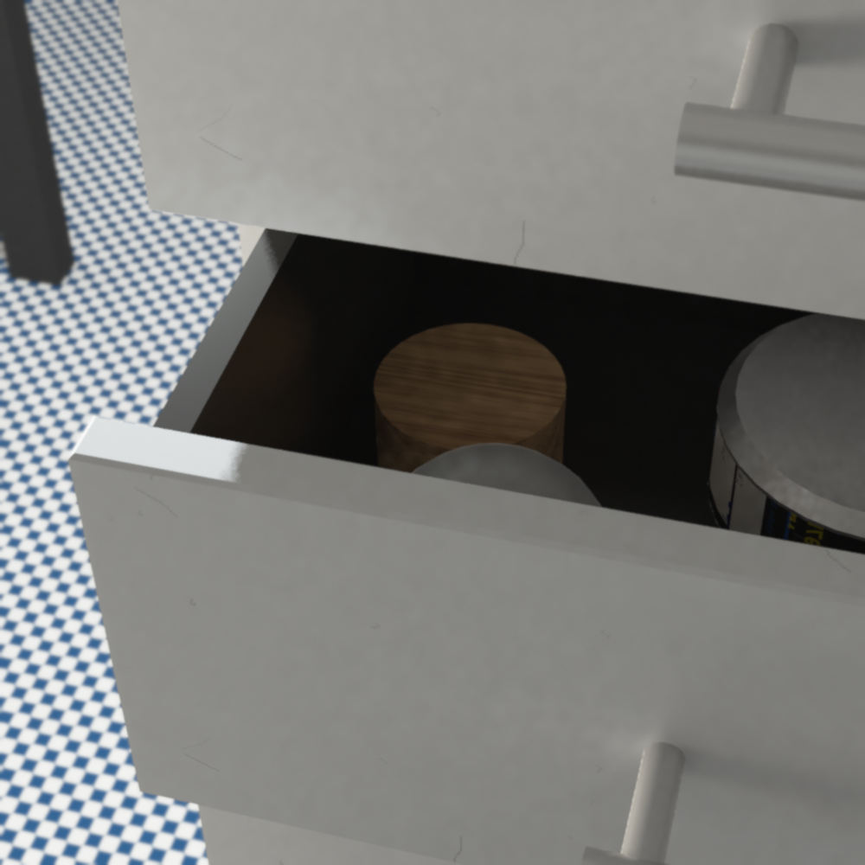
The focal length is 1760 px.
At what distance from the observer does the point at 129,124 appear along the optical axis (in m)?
2.949

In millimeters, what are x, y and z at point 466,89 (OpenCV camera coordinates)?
(6, -59, 301)

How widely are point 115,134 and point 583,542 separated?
8.959ft

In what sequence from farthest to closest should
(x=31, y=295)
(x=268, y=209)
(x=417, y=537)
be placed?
(x=31, y=295) → (x=268, y=209) → (x=417, y=537)

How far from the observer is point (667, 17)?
282 mm

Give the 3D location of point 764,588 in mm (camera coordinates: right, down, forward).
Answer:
(56, 26, 296)

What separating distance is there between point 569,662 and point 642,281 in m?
0.071

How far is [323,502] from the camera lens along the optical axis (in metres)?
0.311

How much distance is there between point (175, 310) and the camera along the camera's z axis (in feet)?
8.467

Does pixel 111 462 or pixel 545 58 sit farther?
pixel 111 462

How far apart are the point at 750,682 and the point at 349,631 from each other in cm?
7.5

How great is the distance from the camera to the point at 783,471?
1.349 feet

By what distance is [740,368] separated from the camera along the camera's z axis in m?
0.439

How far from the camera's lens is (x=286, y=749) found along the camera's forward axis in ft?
1.197

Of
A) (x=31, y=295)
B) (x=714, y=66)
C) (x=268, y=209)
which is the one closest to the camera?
(x=714, y=66)

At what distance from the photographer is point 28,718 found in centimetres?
203.4

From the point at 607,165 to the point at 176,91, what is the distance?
0.079 meters

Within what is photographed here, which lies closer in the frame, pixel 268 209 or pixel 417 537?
pixel 417 537

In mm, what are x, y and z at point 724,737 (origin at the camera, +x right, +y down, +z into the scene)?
(54, 56, 324)

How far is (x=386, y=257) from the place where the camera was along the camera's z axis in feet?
1.593

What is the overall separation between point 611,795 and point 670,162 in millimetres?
126

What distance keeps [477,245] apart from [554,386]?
12.8cm
